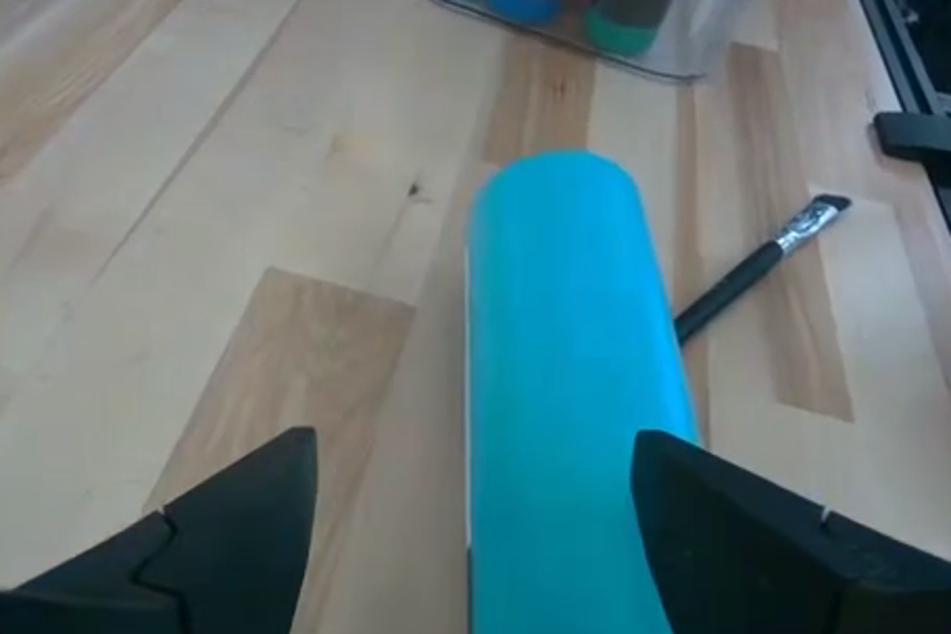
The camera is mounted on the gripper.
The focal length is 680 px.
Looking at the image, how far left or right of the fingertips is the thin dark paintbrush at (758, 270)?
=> Close to 10.4 cm to the right.
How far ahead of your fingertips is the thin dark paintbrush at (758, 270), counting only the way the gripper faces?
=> Around 12.2 cm to go.
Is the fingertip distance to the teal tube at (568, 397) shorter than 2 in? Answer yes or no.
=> Yes
